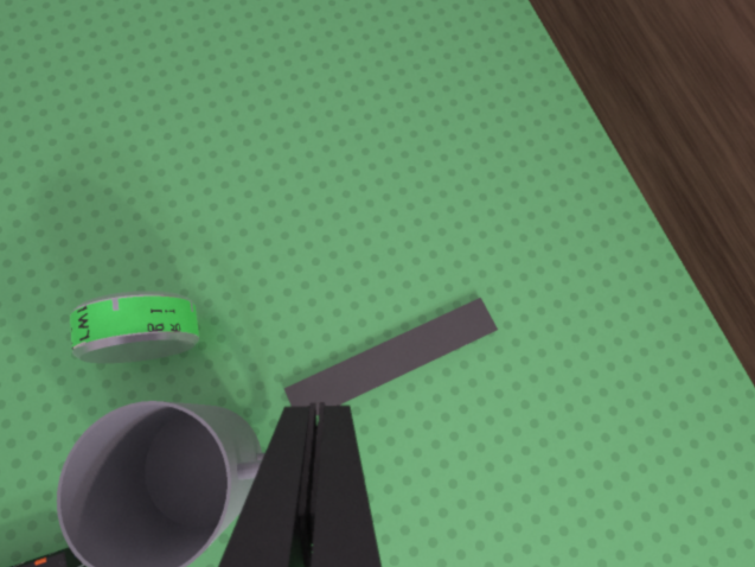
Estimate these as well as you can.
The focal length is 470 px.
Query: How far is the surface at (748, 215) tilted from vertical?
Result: 0 deg
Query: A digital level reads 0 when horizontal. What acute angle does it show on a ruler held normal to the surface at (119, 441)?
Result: 1 deg
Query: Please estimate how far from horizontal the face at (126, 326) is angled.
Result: 13 deg
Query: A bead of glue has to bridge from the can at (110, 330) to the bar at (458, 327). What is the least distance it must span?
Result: 0.077 m
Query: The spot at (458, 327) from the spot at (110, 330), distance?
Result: 0.261 m
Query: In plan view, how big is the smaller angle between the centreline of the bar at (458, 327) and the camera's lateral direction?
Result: 26 deg
